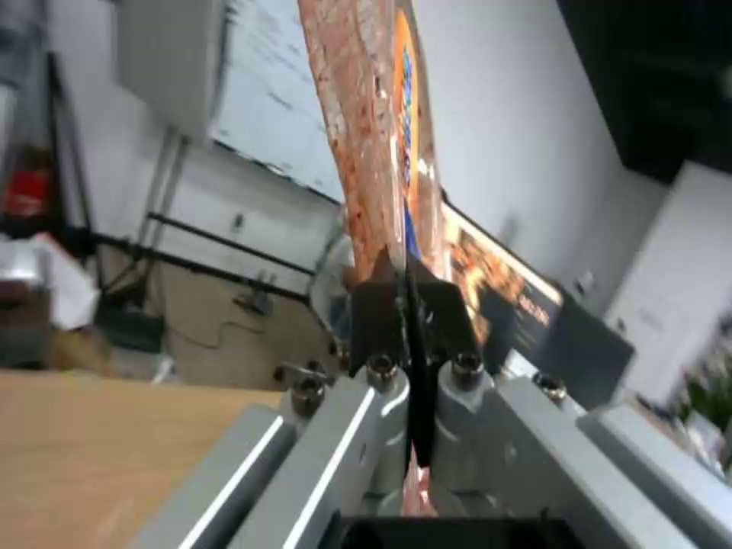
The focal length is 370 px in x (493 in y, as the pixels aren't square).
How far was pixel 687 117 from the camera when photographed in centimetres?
453.5

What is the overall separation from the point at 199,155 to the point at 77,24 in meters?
0.816

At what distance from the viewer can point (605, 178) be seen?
19.188 ft

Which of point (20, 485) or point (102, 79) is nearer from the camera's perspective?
point (20, 485)

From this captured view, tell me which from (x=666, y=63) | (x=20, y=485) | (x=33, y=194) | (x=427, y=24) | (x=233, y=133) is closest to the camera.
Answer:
(x=20, y=485)

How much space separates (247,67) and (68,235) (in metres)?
1.326

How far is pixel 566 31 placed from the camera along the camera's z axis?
4155 mm

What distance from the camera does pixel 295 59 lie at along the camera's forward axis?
261.1 cm

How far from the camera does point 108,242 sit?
2.467 m

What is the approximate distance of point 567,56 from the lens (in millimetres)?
4314

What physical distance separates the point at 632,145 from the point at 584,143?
1064 millimetres

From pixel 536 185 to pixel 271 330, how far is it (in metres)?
3.829

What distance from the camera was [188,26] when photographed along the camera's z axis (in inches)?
49.83

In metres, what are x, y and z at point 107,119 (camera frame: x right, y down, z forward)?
(-1.566, -0.716, 2.231)

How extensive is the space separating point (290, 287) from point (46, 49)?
2.038m

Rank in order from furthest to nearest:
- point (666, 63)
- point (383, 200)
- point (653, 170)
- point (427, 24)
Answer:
point (653, 170) > point (666, 63) > point (427, 24) > point (383, 200)

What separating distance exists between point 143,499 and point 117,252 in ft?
8.132

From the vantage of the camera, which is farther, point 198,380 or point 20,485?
point 198,380

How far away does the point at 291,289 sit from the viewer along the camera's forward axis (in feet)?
11.285

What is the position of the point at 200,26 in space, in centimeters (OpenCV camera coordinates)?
(-56.0, -63.7, 124.8)

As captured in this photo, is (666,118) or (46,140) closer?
(46,140)

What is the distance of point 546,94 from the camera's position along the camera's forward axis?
4.347 metres

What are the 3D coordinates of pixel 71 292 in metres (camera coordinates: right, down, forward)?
(-1.209, 0.051, 1.506)
